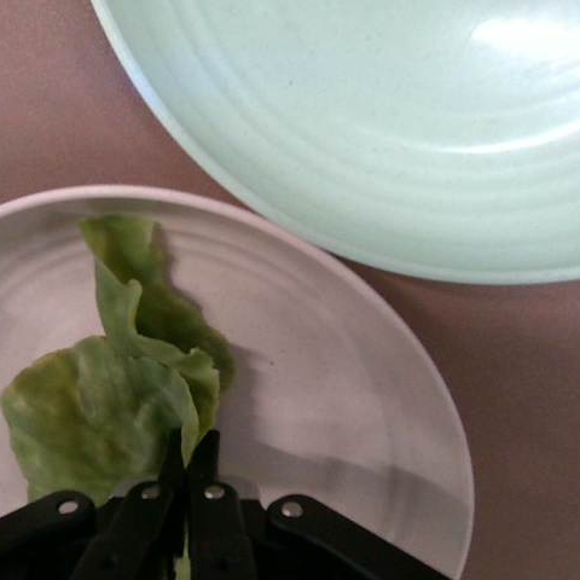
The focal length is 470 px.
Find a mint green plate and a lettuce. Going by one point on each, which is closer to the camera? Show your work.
Mint green plate: pixel (422, 138), depth ≈ 12.1 cm
Lettuce: pixel (92, 411), depth ≈ 15.0 cm
Comparison: 12.1 < 15.0
Answer: mint green plate
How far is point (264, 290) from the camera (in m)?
0.140
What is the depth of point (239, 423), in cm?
15.8
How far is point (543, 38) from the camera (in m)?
0.111
